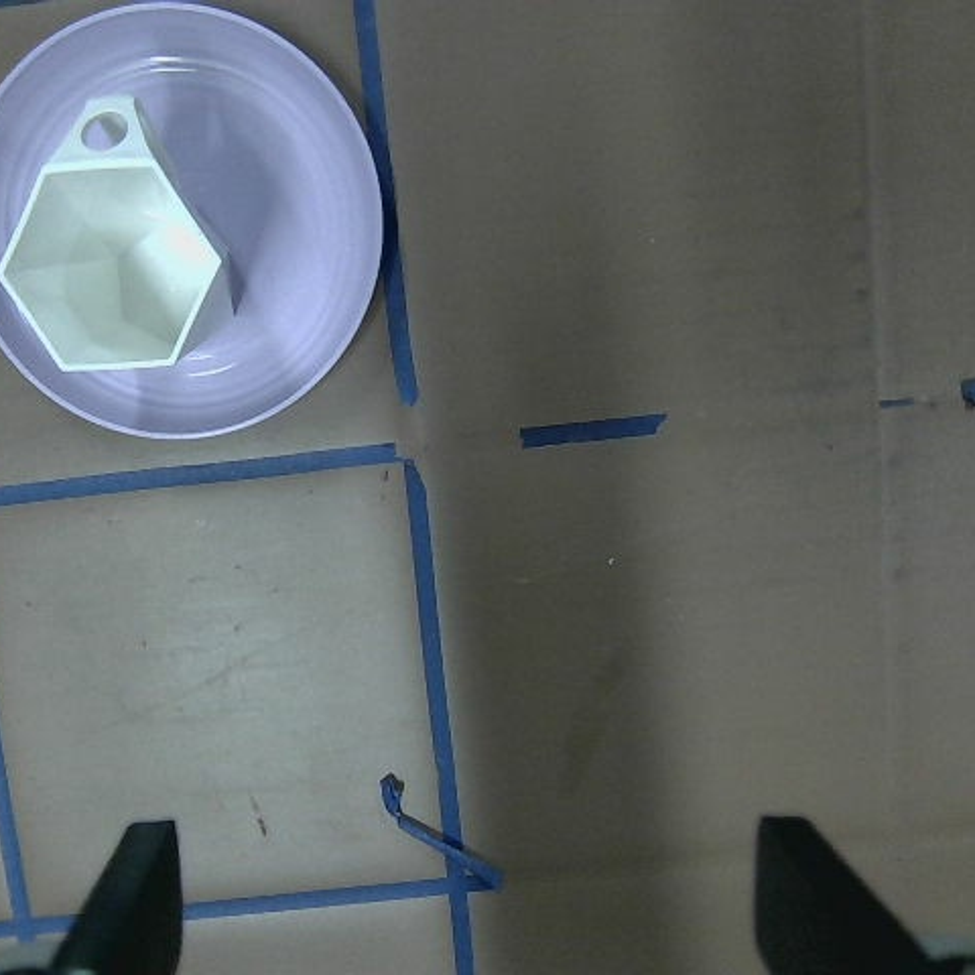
<question>How far do I shift left or right to line up with the pale lavender plate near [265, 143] (inches)? Count right as positive.</question>
<answer>-3.0</answer>
<question>Compute the distance along the gripper's forward axis from the finger tips to the pale lavender plate. (Unit: inches)</question>
<answer>12.3</answer>
<question>From the hand camera, give the pale lavender plate's vertical offset from the gripper centerline. (Unit: inches) Use signs: + is up.</question>
<answer>7.6</answer>
